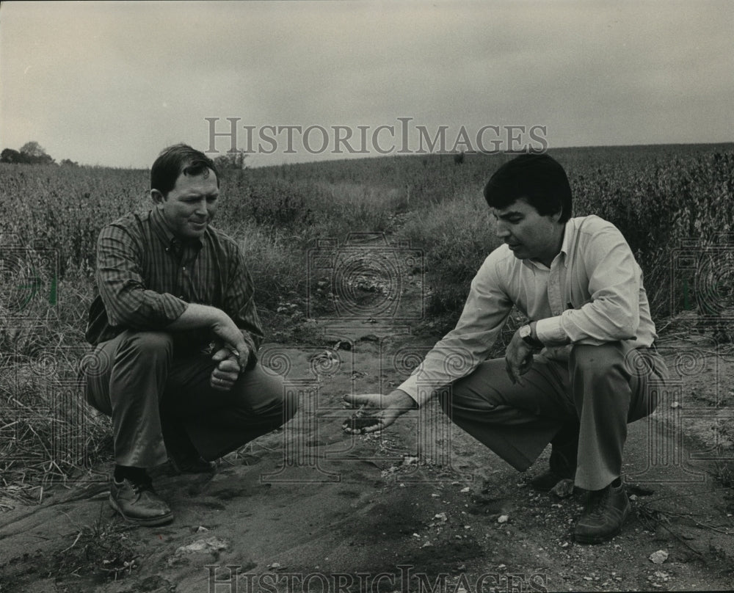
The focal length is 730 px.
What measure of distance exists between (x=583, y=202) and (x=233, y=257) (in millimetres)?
4441

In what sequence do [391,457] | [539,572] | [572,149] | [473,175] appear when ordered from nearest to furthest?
[539,572], [391,457], [572,149], [473,175]

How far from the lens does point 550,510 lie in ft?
10.2

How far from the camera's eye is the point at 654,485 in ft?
10.8

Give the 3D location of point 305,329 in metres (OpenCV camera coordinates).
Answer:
(-0.52, 0.28, 6.23)

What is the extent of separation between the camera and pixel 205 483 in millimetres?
3523

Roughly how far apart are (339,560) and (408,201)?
24.4 feet

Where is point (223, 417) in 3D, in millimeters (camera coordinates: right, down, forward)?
(-680, 572, 3465)

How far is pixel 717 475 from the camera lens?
3.32m

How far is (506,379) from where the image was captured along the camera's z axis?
3193 millimetres

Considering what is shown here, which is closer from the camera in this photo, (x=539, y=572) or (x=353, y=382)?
(x=539, y=572)

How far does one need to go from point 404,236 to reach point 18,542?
21.6 ft

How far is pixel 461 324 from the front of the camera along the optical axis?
3.23 metres

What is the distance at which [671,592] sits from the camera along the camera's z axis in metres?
2.43

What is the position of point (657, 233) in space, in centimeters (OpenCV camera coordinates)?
(244, -53, 614)

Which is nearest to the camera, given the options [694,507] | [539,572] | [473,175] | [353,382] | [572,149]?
[539,572]

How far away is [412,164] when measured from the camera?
34.2ft

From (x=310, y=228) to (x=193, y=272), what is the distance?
5.16 meters

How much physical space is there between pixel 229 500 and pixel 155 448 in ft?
1.54

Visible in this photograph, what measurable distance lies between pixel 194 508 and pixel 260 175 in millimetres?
6666

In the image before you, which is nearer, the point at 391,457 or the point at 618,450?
the point at 618,450

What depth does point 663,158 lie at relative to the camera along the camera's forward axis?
6535 millimetres

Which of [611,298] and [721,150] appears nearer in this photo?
[611,298]
